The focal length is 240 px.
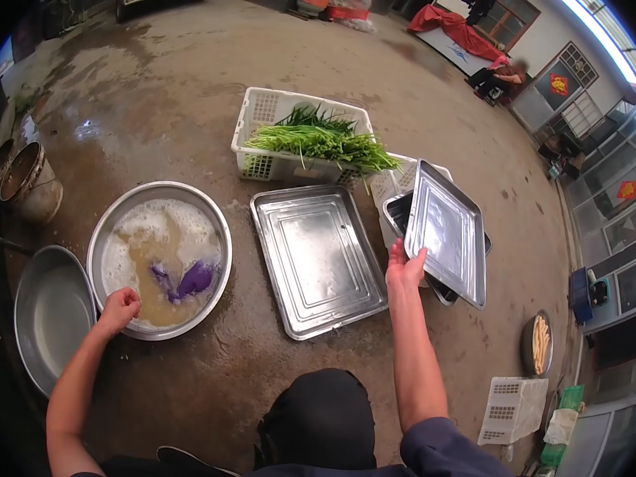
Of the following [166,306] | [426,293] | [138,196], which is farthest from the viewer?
[426,293]

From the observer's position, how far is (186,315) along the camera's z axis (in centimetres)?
49.9

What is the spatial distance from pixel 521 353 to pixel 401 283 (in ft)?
3.64

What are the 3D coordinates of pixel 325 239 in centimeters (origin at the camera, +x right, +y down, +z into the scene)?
(2.4, 0.4, 75.0)

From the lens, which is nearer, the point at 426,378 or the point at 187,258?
the point at 426,378

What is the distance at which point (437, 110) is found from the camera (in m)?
1.44

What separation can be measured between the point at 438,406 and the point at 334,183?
2.254ft

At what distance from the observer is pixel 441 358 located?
714 mm

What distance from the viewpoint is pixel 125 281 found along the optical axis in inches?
18.36

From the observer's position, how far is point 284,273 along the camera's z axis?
0.67 m

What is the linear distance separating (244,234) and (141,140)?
0.56 metres

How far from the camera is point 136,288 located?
1.544 ft

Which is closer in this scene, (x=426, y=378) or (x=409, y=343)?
(x=426, y=378)

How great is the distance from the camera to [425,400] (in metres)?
0.29

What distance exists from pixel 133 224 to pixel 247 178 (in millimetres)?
385

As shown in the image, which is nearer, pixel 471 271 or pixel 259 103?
pixel 471 271

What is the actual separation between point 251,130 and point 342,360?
0.85 meters

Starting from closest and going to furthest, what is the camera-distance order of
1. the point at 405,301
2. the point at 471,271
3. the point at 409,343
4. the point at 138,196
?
1. the point at 409,343
2. the point at 405,301
3. the point at 138,196
4. the point at 471,271

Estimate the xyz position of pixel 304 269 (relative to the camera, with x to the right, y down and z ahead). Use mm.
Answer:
(-40, 87, 687)

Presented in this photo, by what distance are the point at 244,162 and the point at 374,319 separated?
616mm

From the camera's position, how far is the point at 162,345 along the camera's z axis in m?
0.48

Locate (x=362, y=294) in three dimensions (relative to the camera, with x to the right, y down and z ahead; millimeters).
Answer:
(134, 167, 711)

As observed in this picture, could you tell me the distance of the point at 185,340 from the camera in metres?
0.52
